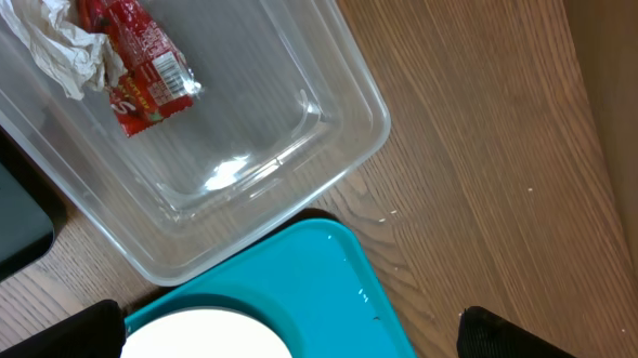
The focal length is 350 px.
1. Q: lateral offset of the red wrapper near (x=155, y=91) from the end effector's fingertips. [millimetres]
left by 104 millimetres
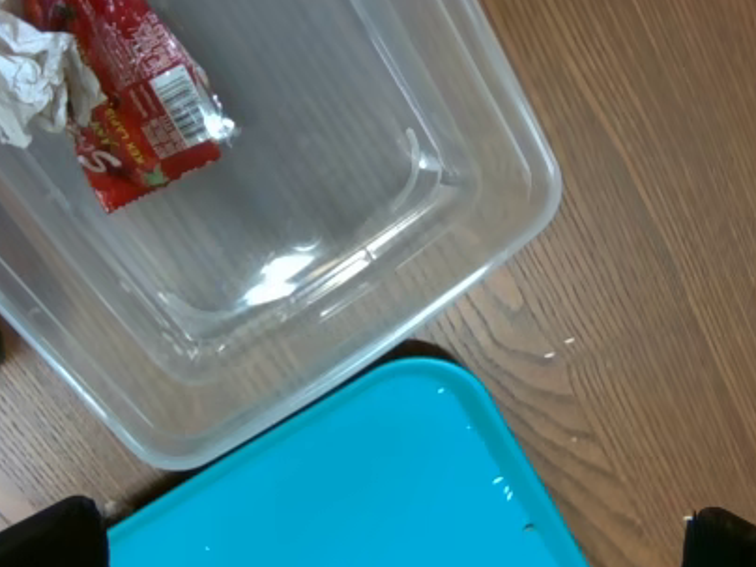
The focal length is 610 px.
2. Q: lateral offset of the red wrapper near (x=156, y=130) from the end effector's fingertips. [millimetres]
left by 103 millimetres
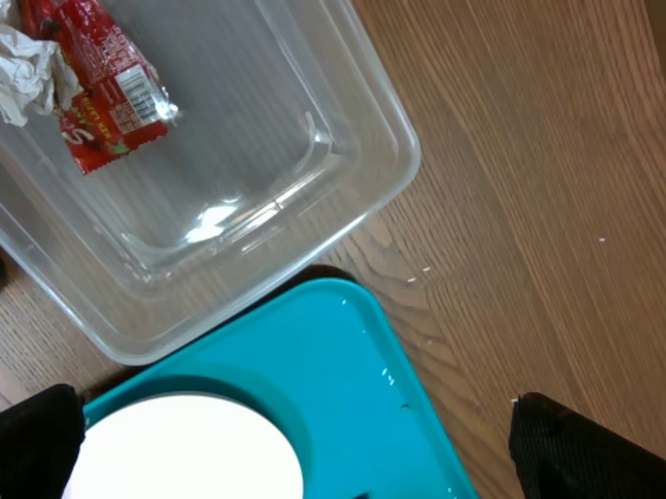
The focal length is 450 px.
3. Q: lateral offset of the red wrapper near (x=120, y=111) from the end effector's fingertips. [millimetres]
left by 103 millimetres
